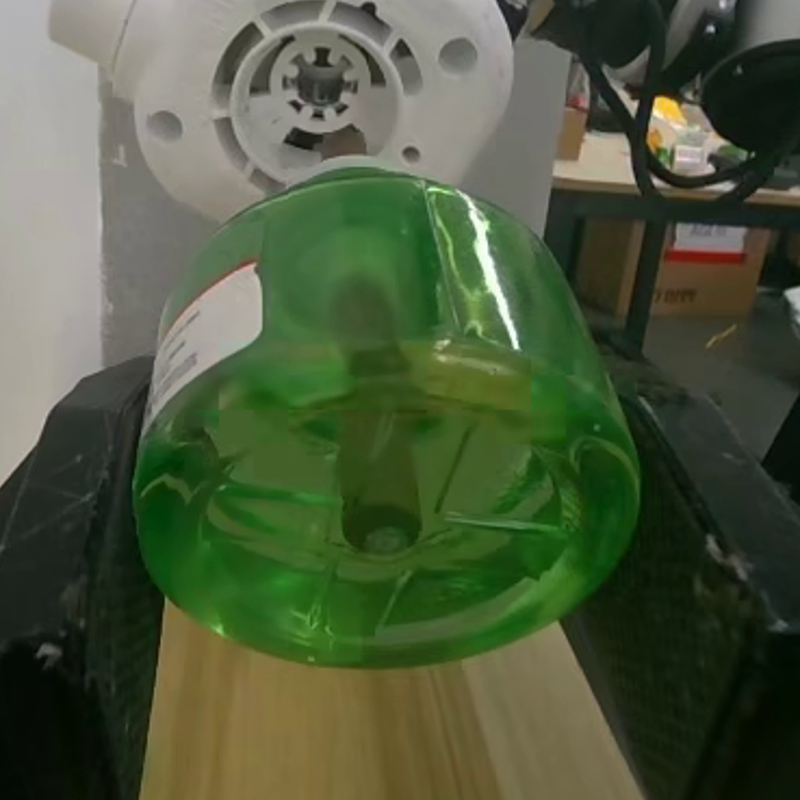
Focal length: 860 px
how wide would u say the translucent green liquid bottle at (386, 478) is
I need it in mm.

Best guess: 39 millimeters.

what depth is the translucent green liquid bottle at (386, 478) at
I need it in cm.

7 centimeters.

